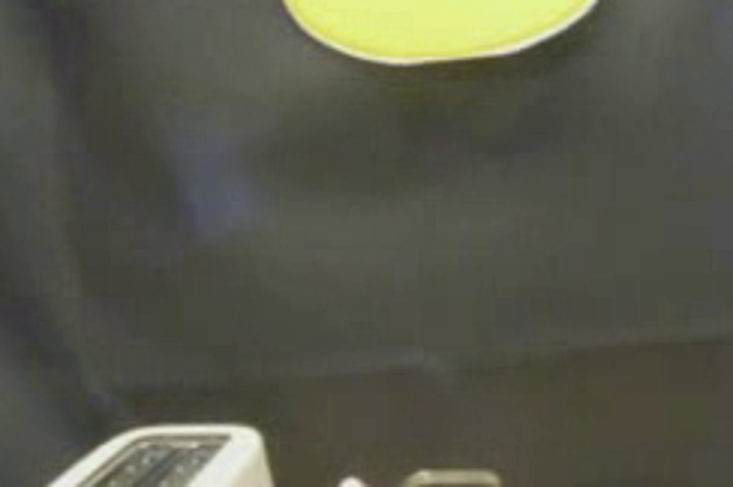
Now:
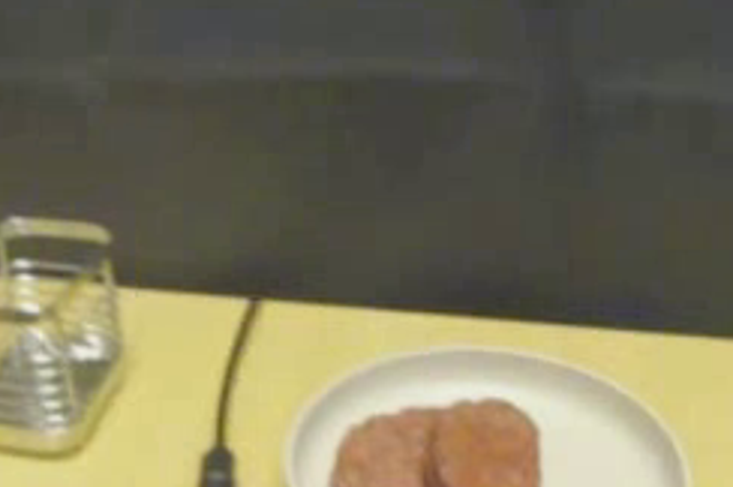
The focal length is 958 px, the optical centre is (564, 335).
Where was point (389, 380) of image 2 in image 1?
out of view
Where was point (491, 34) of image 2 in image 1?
out of view
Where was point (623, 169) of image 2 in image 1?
out of view
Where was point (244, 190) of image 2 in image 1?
[571, 429]
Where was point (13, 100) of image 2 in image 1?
[373, 374]
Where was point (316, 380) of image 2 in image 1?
out of view
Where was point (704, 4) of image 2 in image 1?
out of view
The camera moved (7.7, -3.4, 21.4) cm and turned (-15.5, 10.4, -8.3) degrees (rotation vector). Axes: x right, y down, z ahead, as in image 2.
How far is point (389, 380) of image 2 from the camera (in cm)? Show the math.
Match in image 1: out of view, so can't triangulate
Depth ≈ 57.1 cm
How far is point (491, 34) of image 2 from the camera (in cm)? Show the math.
Match in image 1: out of view, so can't triangulate
Depth ≈ 61.0 cm
